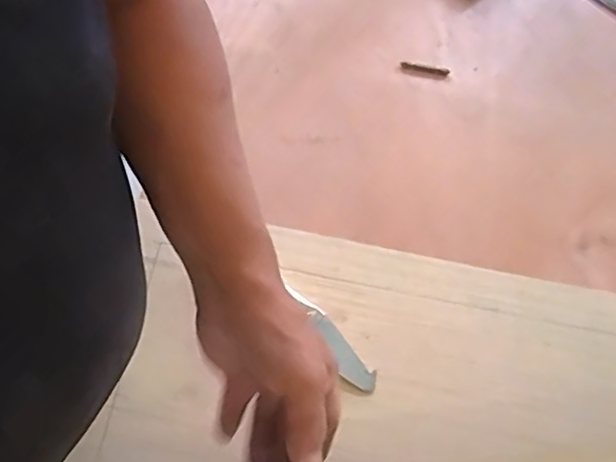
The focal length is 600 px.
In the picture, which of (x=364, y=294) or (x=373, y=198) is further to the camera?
(x=373, y=198)

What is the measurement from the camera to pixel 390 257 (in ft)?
2.020

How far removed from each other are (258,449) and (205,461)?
8.8cm

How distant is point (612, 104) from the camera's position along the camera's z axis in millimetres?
766

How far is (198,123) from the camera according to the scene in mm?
389

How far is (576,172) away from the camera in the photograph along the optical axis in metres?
0.711

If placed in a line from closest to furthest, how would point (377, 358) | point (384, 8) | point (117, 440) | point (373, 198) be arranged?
point (117, 440) < point (377, 358) < point (373, 198) < point (384, 8)

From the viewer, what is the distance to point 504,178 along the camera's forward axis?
0.711 m

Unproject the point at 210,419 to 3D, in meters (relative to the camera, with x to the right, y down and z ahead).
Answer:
(-0.088, 0.165, 0.541)

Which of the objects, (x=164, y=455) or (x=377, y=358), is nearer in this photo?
(x=164, y=455)

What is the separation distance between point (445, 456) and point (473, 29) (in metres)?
0.528

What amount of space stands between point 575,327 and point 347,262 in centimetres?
23.0

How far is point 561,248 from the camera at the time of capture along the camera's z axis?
0.681 m

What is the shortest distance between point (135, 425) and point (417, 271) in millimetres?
300

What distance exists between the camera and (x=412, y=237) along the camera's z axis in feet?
2.235

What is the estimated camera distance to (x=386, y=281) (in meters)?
0.609

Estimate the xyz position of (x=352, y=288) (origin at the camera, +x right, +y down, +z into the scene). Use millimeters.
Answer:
(42, 56, 608)

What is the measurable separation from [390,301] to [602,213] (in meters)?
0.275

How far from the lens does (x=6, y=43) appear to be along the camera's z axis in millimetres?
200

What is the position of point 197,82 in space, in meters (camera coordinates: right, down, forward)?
(-0.074, -0.098, 0.388)

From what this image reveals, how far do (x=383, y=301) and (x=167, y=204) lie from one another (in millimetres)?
276

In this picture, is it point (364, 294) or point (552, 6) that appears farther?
point (552, 6)

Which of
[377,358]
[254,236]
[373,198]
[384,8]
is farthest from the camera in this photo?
[384,8]
